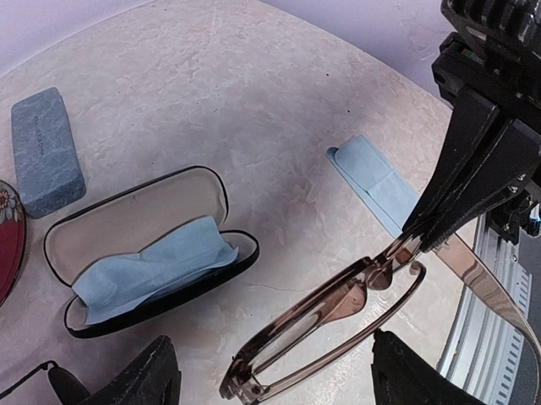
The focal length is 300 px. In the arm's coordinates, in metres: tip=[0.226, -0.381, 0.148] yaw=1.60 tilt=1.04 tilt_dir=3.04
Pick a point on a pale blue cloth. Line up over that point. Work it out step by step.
Pale blue cloth: pixel (117, 283)
Where the gripper would land: (238, 364)
Error right in the image ≈ -0.098 m
Error up in the image ≈ 0.052 m
Image right, in the arm's axes = (cos(yaw), sin(yaw)) = (cos(1.60), sin(1.60)) = (-0.029, 1.000)
Image up, in the arm's axes = (-sin(yaw), cos(yaw)) = (-1.000, -0.029)
Move = error right × image right + error up × image up = -0.098 × (-0.029, 1.000) + 0.052 × (-1.000, -0.029) = (-0.049, -0.100) m
Goal = tip + move = (0.226, -0.381) + (-0.049, -0.100) = (0.177, -0.481) m
Length of the move = √((-0.049)² + (-0.100)²) = 0.111 m
Lined up already (within 0.02 m)? 0.111 ≥ 0.02, so no
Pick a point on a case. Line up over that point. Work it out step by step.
Case: pixel (124, 223)
Where the gripper would land: (238, 364)
Error right in the image ≈ -0.098 m
Error up in the image ≈ 0.100 m
Image right, in the arm's axes = (cos(yaw), sin(yaw)) = (cos(1.60), sin(1.60)) = (-0.029, 1.000)
Image up, in the arm's axes = (-sin(yaw), cos(yaw)) = (-1.000, -0.029)
Move = error right × image right + error up × image up = -0.098 × (-0.029, 1.000) + 0.100 × (-1.000, -0.029) = (-0.097, -0.101) m
Goal = tip + move = (0.226, -0.381) + (-0.097, -0.101) = (0.129, -0.482) m
Length of the move = √((-0.097)² + (-0.101)²) = 0.140 m
Lined up already (within 0.02 m)? 0.140 ≥ 0.02, so no
